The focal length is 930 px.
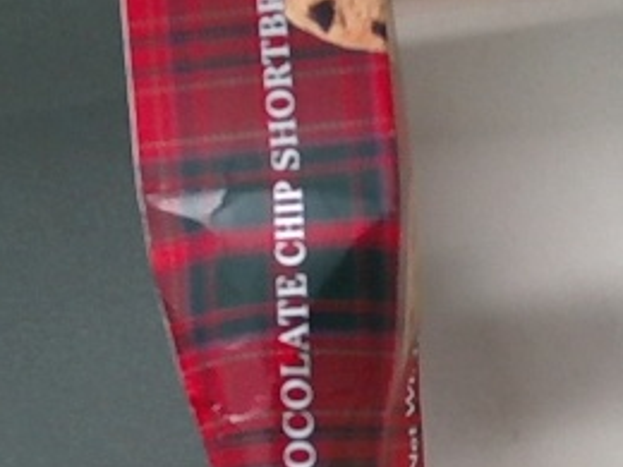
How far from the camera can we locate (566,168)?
23.1 centimetres

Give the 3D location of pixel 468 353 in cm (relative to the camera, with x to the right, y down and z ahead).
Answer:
(4.0, 3.0, 23.2)

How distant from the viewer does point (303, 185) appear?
0.405 feet

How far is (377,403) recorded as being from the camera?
126 millimetres

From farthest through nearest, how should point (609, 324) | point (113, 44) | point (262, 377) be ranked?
point (113, 44) > point (609, 324) > point (262, 377)

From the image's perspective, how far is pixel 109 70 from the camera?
24.9cm

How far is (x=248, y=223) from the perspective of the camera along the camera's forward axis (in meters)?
0.124

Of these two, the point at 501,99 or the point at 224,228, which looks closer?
the point at 224,228

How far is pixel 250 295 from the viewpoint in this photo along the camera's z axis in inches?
4.85

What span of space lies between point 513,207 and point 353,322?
4.69 inches

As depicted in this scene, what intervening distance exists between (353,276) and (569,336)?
123mm

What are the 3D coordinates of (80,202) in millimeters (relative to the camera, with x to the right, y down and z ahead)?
(-59, -7, 248)

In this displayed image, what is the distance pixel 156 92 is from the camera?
5.06 inches

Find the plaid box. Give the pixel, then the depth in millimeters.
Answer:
(295, 276), 122 millimeters

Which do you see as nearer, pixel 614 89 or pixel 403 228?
pixel 403 228

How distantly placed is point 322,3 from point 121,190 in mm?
131

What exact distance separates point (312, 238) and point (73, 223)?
140mm

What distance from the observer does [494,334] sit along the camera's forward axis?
9.11 inches
